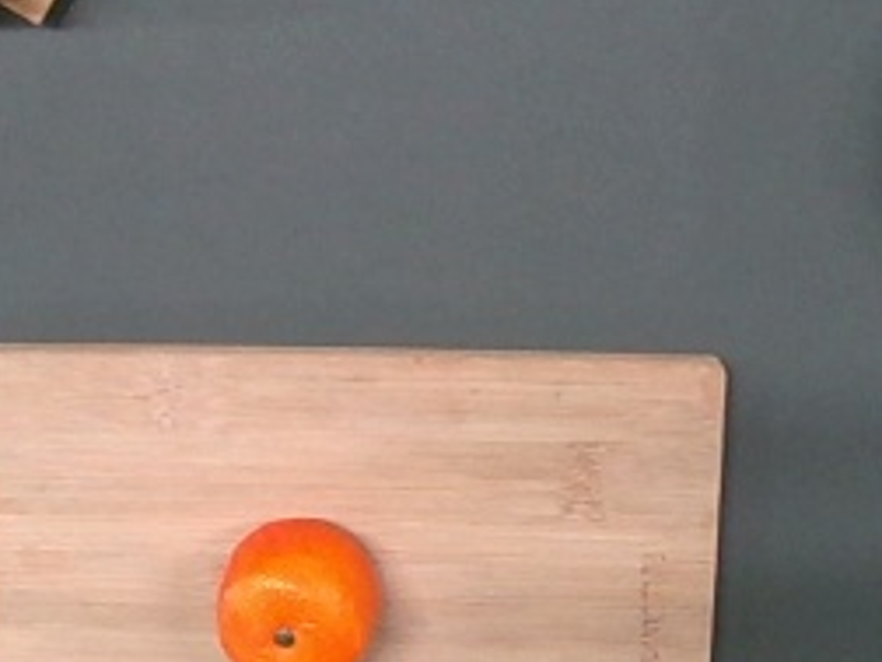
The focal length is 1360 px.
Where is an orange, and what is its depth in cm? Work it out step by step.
Pixel: (295, 600)
Endpoints: (218, 605), (379, 605)
Size in the image = 379 − 218 = 161 px
True size ≈ 6.6 cm
Distance = focal length × true size ÷ size in the image = 1360 × 6.6 ÷ 161 = 55.8 cm
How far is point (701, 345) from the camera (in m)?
0.576
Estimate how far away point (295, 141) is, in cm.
56.8
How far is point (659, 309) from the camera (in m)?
0.574
